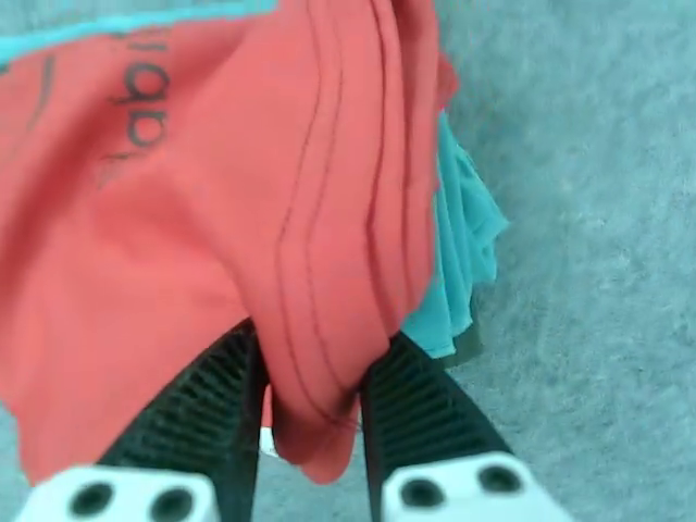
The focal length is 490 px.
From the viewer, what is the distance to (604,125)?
21.7 cm

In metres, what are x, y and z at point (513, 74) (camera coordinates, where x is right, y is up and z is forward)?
(0.073, 0.077, 0.210)

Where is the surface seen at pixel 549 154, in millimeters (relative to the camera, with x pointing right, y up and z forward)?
(90, 44, 216)

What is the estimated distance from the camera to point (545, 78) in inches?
8.33

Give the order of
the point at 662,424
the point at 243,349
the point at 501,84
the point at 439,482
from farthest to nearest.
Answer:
the point at 662,424 > the point at 501,84 > the point at 243,349 > the point at 439,482

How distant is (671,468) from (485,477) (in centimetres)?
22.8

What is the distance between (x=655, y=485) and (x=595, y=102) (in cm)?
18.8

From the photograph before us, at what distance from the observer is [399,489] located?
7.4 cm

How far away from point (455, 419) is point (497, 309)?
0.460 ft

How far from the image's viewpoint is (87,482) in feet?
0.24

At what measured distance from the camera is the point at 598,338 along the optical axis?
230mm

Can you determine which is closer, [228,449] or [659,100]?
[228,449]

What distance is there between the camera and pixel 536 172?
0.22 meters

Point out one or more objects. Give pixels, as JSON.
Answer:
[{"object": "teal shirt", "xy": [462, 239]}]

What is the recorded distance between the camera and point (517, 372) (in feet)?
0.75

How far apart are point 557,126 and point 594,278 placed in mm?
71

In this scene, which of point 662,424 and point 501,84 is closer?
point 501,84

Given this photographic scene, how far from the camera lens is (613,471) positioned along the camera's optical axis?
241 millimetres
